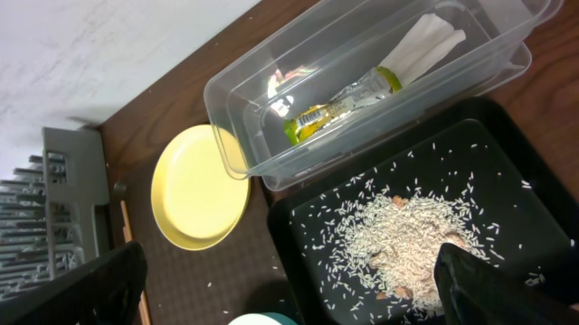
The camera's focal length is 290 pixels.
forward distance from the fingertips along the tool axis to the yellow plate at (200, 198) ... 0.31 meters
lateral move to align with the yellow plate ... Left 0.13 meters
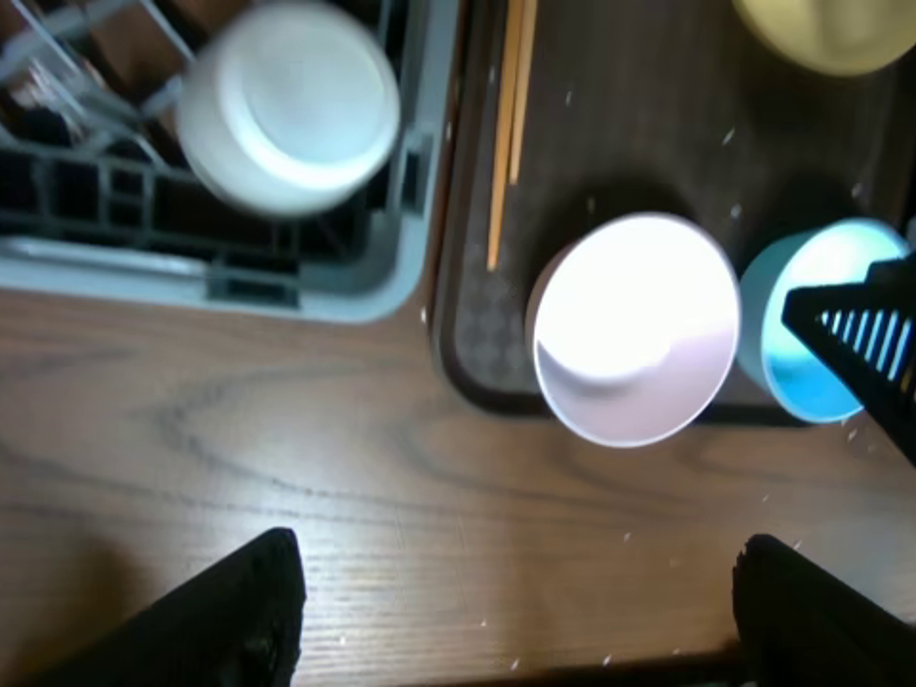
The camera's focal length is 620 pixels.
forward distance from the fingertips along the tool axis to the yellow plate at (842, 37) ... 0.35 meters
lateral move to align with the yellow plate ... Right 0.19 meters
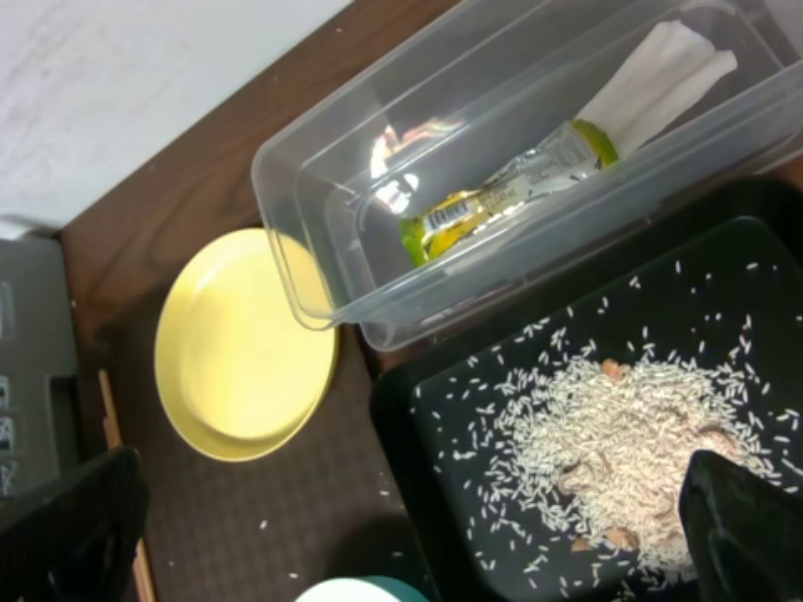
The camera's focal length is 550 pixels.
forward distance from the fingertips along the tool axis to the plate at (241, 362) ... 0.31 meters
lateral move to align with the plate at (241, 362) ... Left 0.14 meters
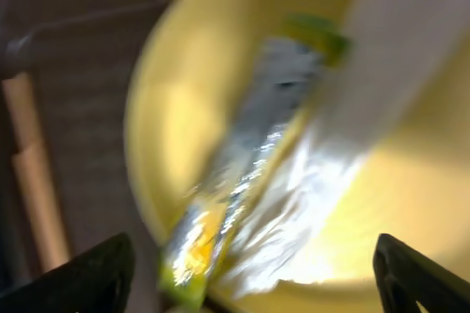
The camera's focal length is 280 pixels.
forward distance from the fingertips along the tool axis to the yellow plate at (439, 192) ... 0.04 meters
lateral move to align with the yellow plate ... Right 0.09 meters
